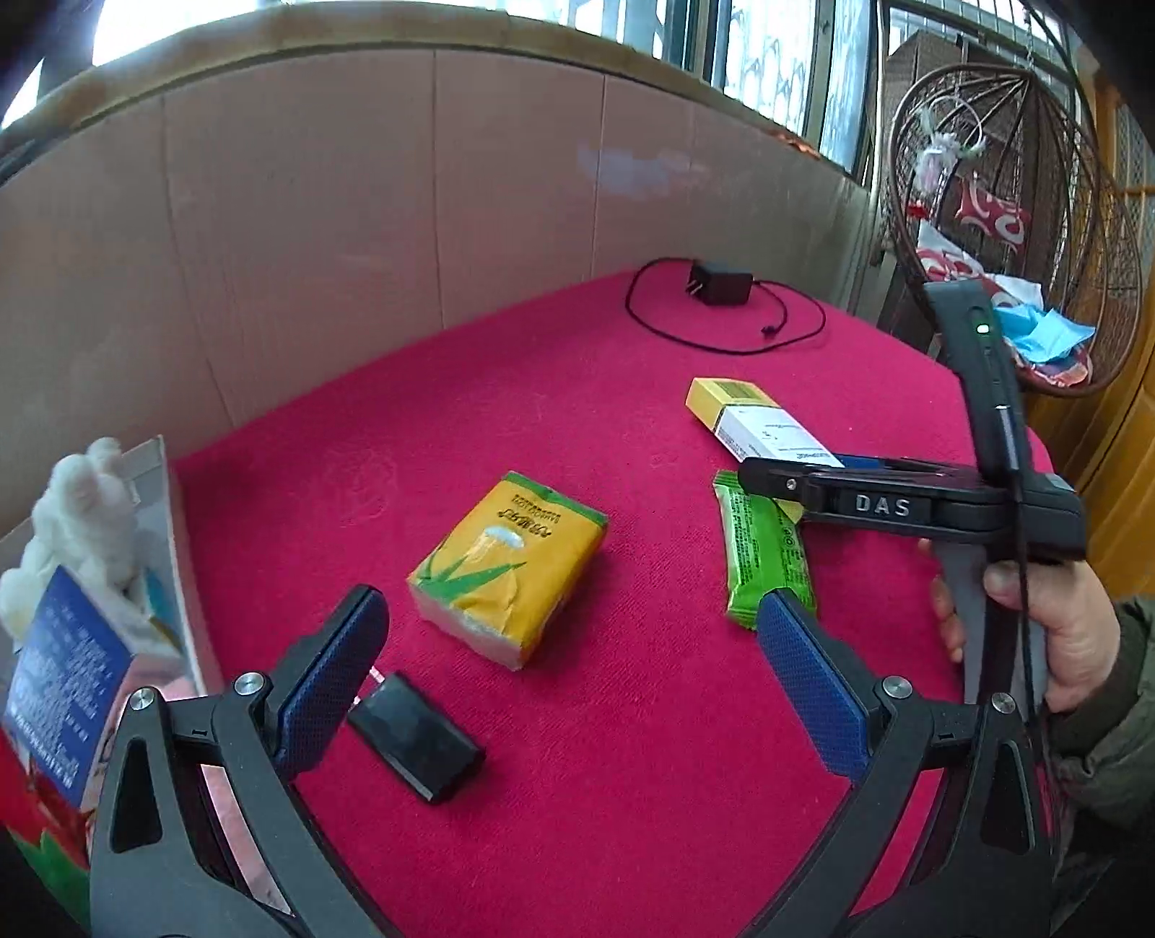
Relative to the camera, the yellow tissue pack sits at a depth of 16.1 cm.
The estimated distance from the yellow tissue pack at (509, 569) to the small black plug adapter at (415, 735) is 7.0 cm.
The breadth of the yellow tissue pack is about 5.2 cm.
